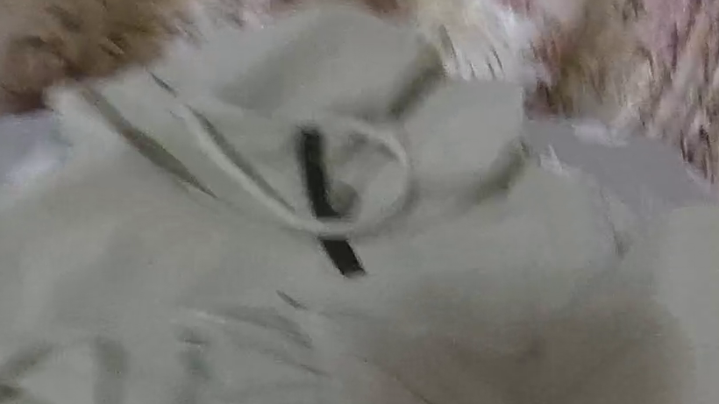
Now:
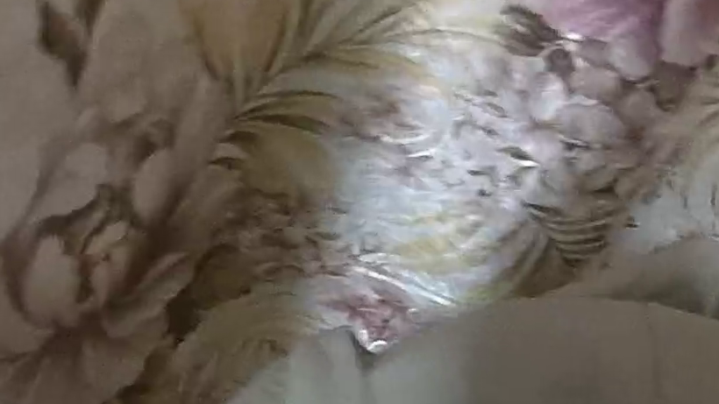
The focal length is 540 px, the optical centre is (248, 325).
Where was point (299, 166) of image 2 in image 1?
[144, 52]
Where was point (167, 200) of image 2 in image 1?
[79, 56]
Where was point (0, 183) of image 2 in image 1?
[21, 14]
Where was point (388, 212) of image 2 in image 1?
hidden
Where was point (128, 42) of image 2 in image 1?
out of view
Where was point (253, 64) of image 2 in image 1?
out of view
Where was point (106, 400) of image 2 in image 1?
hidden
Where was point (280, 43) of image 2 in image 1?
out of view
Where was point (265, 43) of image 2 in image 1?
out of view
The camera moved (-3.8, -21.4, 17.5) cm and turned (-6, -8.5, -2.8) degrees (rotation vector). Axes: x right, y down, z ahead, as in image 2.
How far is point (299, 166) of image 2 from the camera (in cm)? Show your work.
In image 1: (144, 52)
Lens distortion: too large to triangulate
Estimated depth ≈ 22.5 cm
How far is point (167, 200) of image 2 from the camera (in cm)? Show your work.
In image 1: (79, 56)
Lens distortion: too large to triangulate
Estimated depth ≈ 19.6 cm
